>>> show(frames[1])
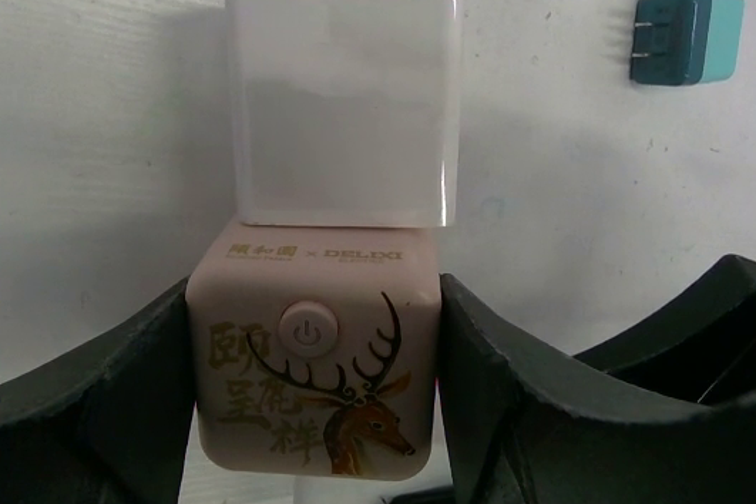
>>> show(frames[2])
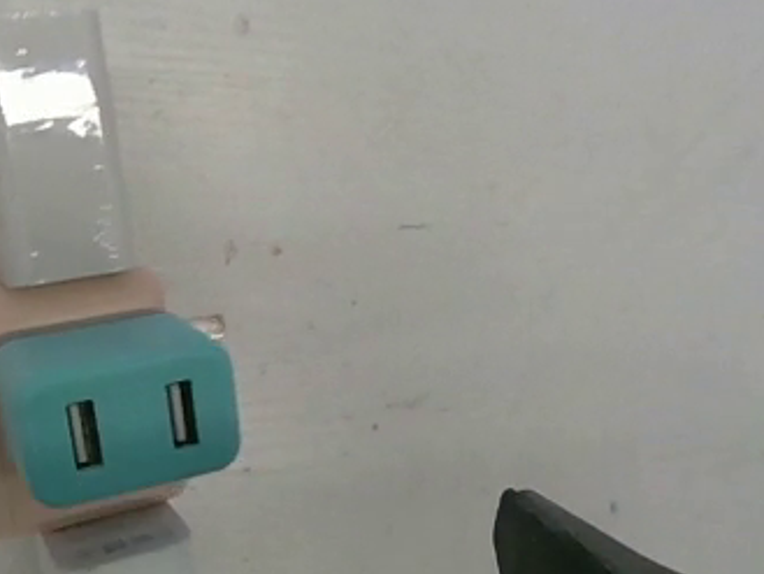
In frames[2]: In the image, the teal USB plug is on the left.
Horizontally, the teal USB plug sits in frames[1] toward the right.
